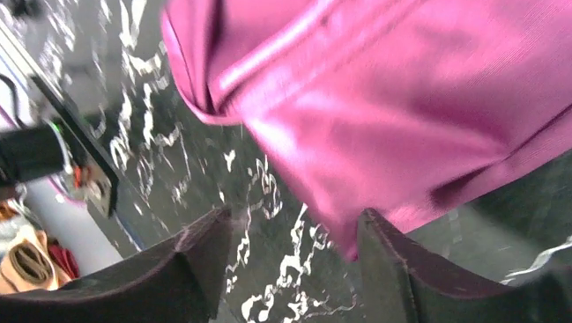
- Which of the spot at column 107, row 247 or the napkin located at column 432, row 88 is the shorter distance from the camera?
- Looks like the napkin located at column 432, row 88.
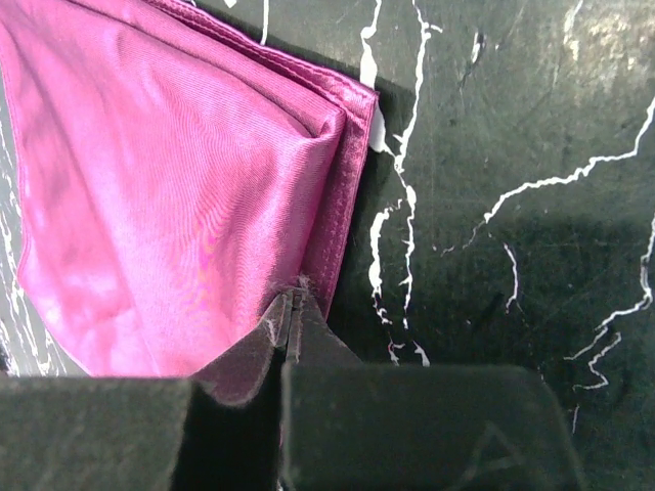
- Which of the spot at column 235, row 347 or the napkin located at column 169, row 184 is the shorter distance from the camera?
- Looks like the spot at column 235, row 347.
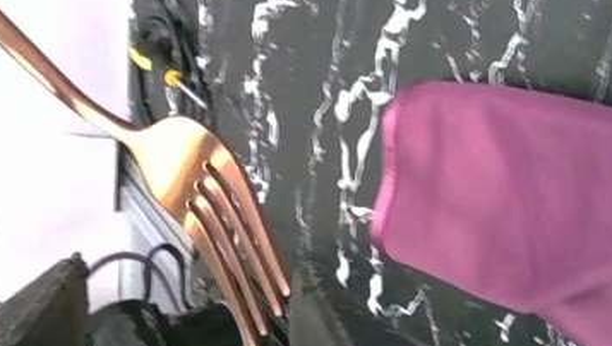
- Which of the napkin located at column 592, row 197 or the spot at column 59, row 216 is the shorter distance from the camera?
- Looks like the napkin located at column 592, row 197.
